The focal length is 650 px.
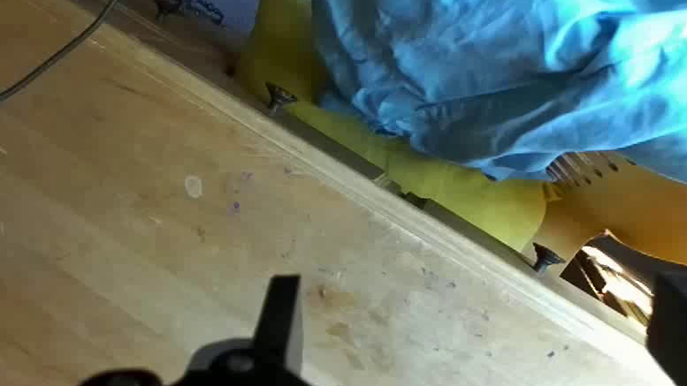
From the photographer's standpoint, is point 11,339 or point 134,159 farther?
point 11,339

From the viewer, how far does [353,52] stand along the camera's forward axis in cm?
49.6

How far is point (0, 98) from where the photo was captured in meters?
0.525

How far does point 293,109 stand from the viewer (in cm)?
55.4

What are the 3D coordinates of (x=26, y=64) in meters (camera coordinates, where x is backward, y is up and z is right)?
(-0.520, 0.101, -0.249)

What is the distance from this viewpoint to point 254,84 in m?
0.572

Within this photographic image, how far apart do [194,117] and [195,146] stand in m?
0.022

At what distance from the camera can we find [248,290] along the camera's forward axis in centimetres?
50.2

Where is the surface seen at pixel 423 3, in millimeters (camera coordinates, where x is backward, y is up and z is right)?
(-435, 125, 53)

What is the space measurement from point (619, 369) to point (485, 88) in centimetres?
21.9

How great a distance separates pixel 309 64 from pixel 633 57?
0.272m

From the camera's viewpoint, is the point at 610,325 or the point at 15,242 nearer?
the point at 610,325

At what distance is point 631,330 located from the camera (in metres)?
0.454

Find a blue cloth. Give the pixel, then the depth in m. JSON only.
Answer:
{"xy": [549, 39], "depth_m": 0.411}

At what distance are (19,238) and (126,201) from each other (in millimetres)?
104

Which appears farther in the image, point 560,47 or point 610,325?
point 610,325

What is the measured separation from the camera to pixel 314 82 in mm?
570

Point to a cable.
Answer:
(18,86)

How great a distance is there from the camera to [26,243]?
21.22 inches
